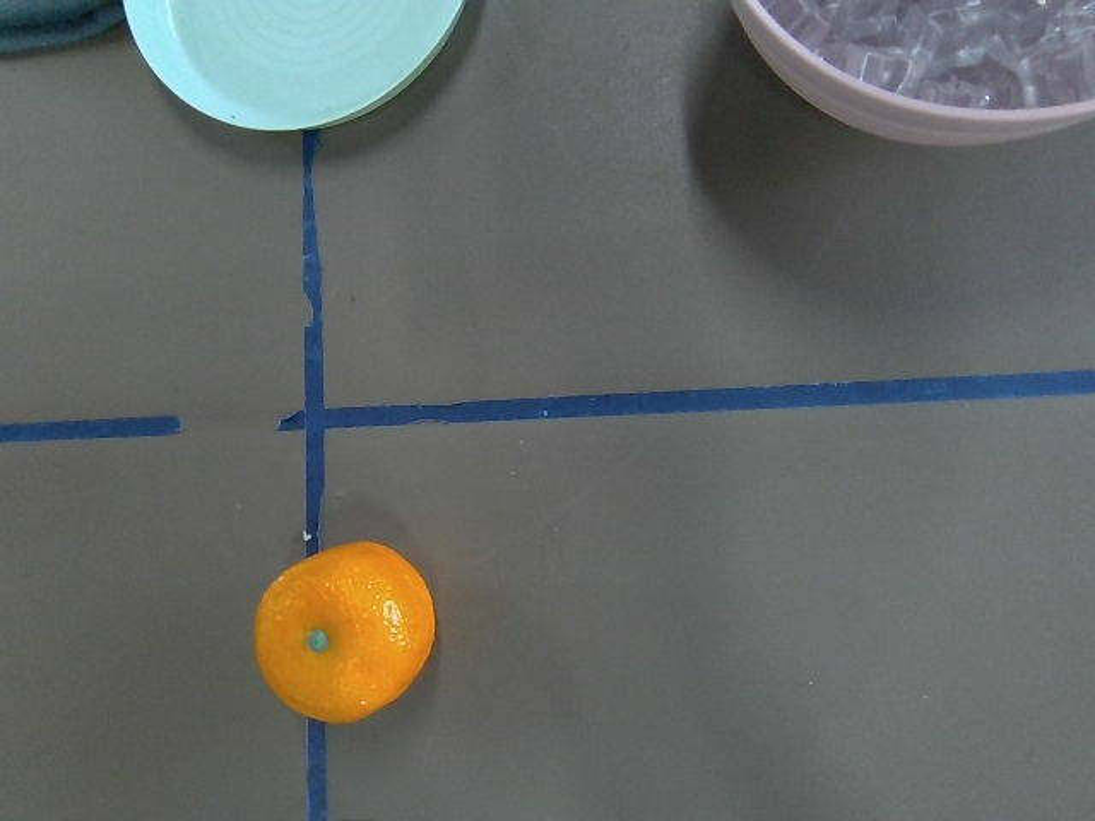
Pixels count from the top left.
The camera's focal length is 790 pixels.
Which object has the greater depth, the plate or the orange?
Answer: The plate.
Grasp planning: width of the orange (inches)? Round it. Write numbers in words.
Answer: Three inches.
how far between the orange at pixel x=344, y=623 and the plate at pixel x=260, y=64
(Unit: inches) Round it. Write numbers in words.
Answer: Eleven inches.
